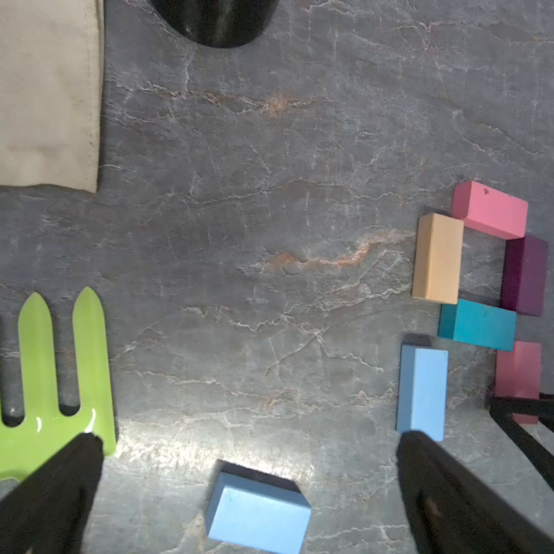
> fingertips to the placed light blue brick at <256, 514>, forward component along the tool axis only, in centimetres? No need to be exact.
About 4 cm
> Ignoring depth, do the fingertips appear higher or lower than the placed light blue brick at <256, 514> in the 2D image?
Higher
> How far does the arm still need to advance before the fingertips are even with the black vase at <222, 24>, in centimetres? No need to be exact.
About 17 cm
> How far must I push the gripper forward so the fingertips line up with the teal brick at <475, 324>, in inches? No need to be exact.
About 5 in
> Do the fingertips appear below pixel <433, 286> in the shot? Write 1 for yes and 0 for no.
1
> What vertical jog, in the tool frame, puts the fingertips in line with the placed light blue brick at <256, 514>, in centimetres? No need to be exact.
12 cm down
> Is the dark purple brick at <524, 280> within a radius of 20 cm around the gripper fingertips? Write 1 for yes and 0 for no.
0
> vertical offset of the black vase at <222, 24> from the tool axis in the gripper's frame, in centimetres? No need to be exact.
13 cm up
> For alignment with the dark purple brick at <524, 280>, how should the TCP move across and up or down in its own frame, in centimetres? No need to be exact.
23 cm to the right and 3 cm down
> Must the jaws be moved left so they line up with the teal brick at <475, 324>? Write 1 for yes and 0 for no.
0
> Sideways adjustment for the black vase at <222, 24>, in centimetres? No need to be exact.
1 cm to the left
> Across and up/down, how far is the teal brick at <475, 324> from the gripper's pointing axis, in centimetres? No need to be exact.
18 cm to the right and 5 cm down
